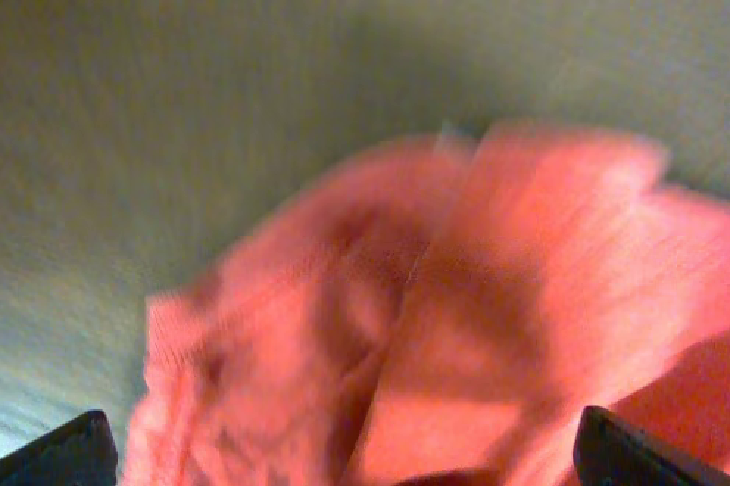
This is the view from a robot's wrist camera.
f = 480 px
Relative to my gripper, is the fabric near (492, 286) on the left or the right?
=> right
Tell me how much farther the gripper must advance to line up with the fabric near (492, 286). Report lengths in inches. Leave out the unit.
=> 2.6
